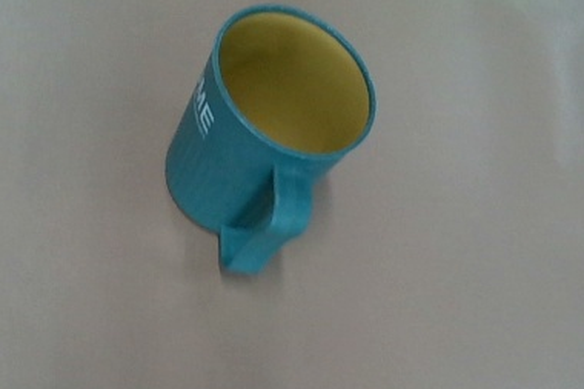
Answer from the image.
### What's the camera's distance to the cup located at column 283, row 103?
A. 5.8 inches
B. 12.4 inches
B.

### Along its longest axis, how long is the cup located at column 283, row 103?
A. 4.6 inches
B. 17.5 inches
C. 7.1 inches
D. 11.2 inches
A.

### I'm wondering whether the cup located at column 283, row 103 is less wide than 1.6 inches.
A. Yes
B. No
B.

